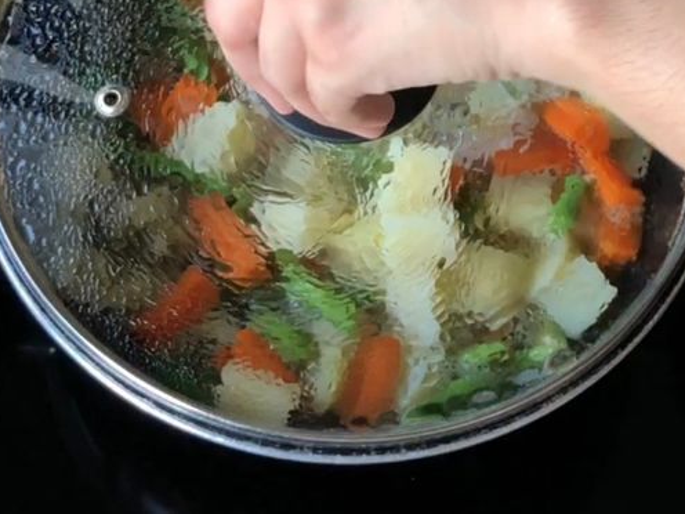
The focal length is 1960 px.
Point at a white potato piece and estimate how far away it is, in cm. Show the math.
Position in the image: (214, 140)
Endpoints: (170, 155), (250, 127)
Apparent span = sqrt((250 - 170)^2 + (155 - 127)^2) = 85 px
Real span ≈ 3.2 cm
Depth = focal length * real span / apparent span = 1960 * 3.2 / 85 = 73.8 cm
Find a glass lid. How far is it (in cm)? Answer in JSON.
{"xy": [267, 201], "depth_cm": 72.9}
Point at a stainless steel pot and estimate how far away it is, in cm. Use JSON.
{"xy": [94, 50], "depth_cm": 75.1}
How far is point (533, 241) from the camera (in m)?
0.733
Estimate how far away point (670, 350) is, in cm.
75.6
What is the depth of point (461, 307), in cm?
72.3
